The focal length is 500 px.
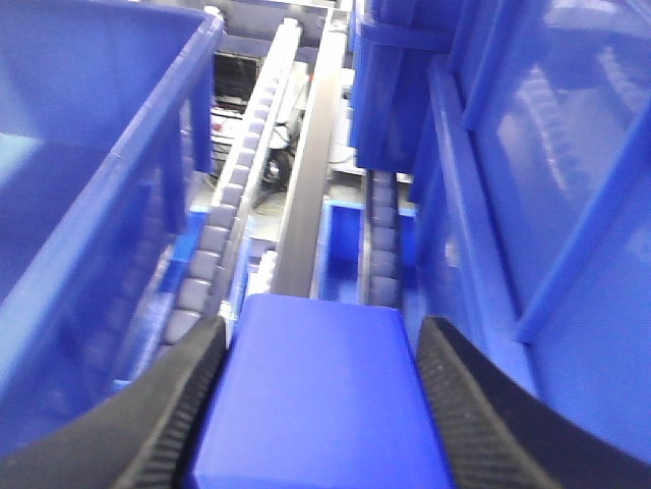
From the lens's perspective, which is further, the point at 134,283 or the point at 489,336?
the point at 134,283

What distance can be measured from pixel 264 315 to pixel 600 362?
14.1 centimetres

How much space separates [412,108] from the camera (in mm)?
538

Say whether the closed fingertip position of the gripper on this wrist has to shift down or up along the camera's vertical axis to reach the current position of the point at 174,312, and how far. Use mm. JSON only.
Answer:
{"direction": "down", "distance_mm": 42}

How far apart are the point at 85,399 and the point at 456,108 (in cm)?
34.8

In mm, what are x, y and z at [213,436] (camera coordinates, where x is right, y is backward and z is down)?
(-17, -75, 31)

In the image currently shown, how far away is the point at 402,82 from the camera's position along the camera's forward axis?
51.8 cm

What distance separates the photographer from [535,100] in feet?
0.92

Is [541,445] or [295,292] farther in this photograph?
[295,292]

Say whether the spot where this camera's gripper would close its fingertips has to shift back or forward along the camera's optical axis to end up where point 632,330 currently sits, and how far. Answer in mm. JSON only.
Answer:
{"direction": "forward", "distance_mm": 52}

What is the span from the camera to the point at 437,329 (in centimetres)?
10.5

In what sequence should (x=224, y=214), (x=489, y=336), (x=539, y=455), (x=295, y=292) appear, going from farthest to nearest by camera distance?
(x=224, y=214), (x=295, y=292), (x=489, y=336), (x=539, y=455)

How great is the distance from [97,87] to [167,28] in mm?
107

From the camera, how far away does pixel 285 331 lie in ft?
0.35

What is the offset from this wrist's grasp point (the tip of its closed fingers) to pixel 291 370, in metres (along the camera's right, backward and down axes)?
(-0.006, 0.027, -0.004)

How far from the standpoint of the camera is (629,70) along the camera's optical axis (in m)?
0.20

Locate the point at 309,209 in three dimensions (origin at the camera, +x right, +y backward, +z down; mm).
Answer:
(-17, -517, -20)

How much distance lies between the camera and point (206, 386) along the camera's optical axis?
94mm

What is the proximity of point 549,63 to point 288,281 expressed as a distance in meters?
0.27

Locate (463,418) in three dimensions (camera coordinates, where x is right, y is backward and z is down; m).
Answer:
(0.021, -0.079, 0.029)

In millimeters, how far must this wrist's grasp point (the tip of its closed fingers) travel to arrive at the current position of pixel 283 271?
331

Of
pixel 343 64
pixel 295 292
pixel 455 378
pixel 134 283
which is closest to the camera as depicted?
pixel 455 378

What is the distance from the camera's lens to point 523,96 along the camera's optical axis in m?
0.30

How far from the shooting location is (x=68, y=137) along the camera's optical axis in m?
0.56

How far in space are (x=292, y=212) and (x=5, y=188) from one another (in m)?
0.29

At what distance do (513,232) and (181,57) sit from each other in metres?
0.29

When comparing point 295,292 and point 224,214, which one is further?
point 224,214
